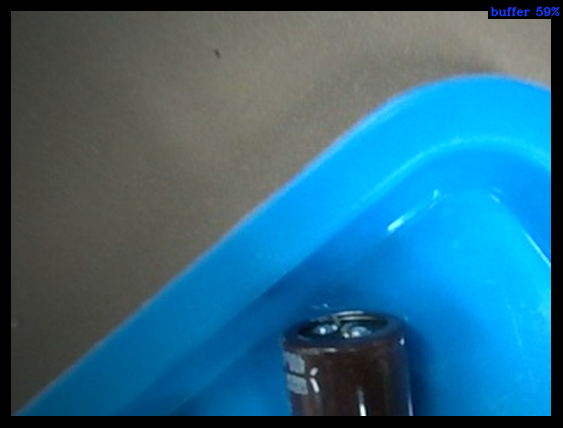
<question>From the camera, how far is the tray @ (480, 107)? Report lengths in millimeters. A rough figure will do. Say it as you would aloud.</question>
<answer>One hundred thirty-one millimetres</answer>
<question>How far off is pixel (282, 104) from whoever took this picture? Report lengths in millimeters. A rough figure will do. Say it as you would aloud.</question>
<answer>One hundred seventy-two millimetres</answer>
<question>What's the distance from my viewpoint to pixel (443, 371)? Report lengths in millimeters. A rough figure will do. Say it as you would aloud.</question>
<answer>One hundred sixty-nine millimetres</answer>
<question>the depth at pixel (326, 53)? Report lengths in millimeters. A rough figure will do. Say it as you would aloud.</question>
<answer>One hundred sixty-eight millimetres</answer>
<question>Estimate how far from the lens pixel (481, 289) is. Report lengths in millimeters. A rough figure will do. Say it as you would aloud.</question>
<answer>One hundred sixty-five millimetres</answer>
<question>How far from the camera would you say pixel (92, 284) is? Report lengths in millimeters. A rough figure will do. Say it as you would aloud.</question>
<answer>One hundred eighty-six millimetres</answer>
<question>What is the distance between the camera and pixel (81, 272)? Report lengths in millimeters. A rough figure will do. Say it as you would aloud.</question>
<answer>One hundred eighty-six millimetres</answer>
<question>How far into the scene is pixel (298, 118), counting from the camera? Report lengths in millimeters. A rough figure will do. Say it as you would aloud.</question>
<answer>One hundred seventy-one millimetres</answer>
